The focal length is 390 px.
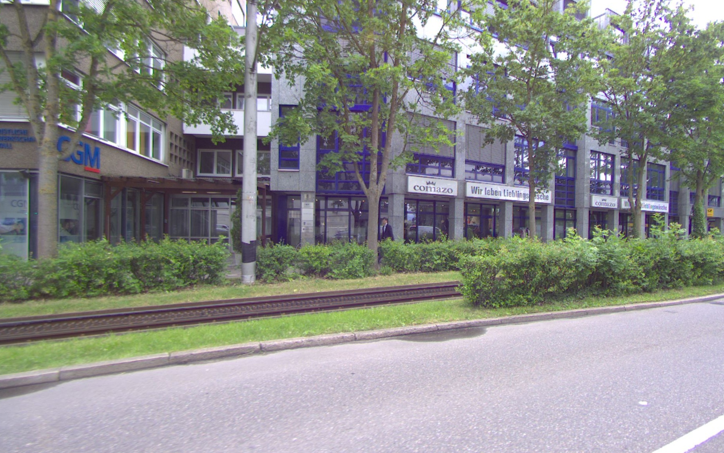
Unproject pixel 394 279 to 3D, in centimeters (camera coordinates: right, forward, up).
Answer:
(93, 1090, -143)

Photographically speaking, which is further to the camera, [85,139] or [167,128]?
[167,128]

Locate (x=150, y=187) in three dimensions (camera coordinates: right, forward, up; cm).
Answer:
(-916, 1690, 160)

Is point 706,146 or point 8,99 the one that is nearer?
point 8,99

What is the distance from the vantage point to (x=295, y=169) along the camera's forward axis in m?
17.2

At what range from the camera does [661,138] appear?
18.6 m

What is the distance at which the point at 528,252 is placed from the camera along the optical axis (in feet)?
25.4

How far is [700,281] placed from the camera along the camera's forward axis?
10.9 meters

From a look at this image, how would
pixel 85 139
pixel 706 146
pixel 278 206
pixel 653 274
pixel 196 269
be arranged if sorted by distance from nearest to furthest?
pixel 196 269 → pixel 653 274 → pixel 85 139 → pixel 278 206 → pixel 706 146

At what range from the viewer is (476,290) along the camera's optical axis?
7493 mm

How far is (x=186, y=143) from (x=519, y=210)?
72.4 ft

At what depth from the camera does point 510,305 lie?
7.43 m

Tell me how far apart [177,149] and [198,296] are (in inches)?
607

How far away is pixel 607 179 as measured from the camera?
2686 centimetres

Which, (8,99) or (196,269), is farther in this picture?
(8,99)

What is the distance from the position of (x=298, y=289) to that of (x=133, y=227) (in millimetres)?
11271

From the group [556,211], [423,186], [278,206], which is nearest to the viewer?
[423,186]

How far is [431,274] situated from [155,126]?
15.5m

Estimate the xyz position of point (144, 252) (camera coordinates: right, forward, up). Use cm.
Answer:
(-471, 847, -54)

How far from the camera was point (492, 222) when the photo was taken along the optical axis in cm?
2465

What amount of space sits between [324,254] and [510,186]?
14253mm

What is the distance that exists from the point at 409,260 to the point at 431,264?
0.92 meters

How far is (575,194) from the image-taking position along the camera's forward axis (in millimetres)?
25370
